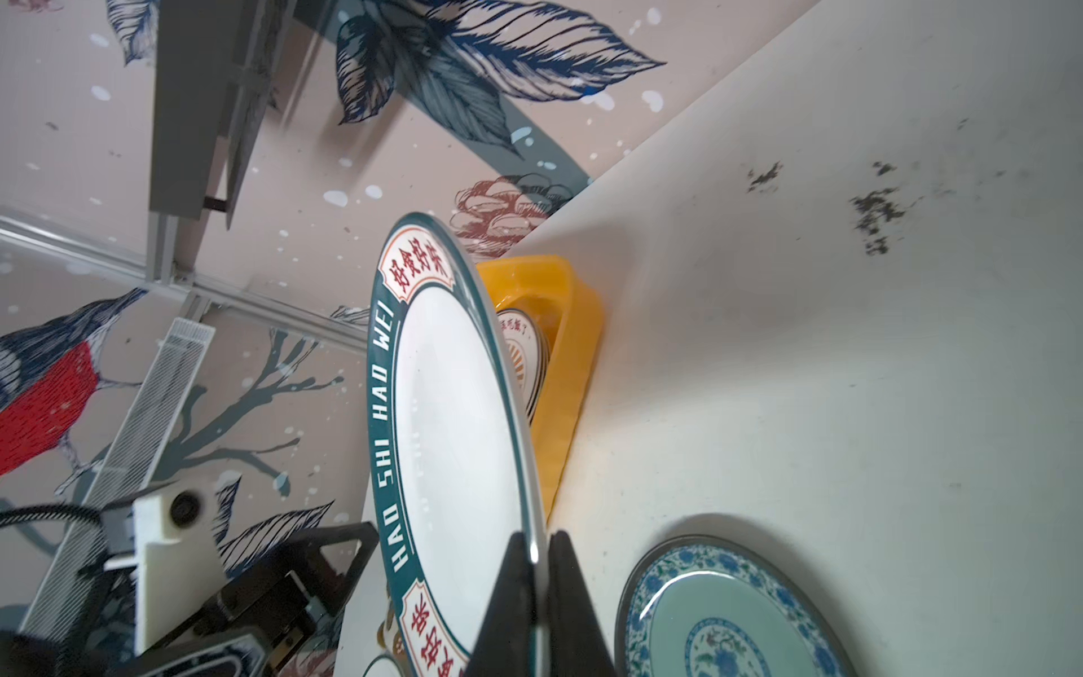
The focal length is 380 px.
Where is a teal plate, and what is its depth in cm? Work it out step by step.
Location: (712, 616)
Endpoints: (620, 606), (811, 606)
Size in the image = 811 - 620 = 191 px
Actual size ≈ 12.8 cm
Distance = focal length × actual size / size in the image = 380 × 12.8 / 191 = 25.5 cm
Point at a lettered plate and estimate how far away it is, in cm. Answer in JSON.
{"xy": [457, 495], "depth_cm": 15.2}
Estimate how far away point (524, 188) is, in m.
0.540
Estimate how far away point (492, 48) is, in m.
0.398
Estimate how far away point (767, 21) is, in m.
0.367
